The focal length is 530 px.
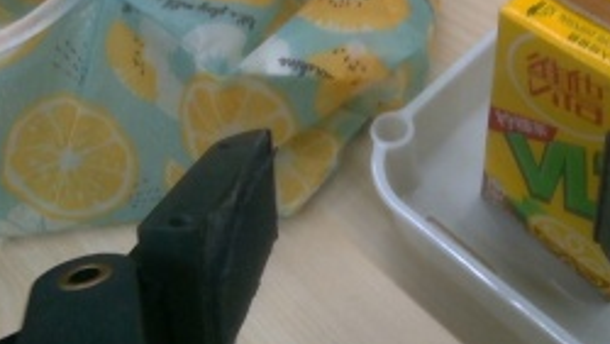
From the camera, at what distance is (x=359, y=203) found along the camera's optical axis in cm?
22.6

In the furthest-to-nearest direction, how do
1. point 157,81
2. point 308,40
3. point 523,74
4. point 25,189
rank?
point 25,189
point 157,81
point 308,40
point 523,74

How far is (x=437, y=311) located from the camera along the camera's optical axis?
197 mm

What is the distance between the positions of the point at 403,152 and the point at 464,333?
0.07 meters

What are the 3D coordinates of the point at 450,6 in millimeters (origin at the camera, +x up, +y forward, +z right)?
(90, 273, 78)

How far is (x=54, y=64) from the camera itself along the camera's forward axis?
0.22m

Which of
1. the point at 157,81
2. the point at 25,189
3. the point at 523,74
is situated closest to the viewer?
the point at 523,74

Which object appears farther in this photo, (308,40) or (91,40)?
(91,40)

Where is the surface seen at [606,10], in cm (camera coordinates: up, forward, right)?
(3.8, 11.3, 7.1)

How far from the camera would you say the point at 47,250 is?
0.818 ft

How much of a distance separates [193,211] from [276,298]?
5.77 inches

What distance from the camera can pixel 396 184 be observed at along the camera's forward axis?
0.21 metres

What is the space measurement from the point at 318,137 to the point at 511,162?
0.275 ft

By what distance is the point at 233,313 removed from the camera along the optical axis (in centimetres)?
8.1

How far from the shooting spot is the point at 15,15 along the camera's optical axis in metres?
0.33

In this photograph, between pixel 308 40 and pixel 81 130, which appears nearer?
pixel 308 40

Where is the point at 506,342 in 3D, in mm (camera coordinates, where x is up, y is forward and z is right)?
(-61, 187, 72)

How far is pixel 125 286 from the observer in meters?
0.07

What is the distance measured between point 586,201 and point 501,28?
62 millimetres

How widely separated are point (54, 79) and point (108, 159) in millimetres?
37

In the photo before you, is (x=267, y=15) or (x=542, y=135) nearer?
(x=542, y=135)

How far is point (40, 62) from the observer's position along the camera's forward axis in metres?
0.21

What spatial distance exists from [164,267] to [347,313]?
14.3cm
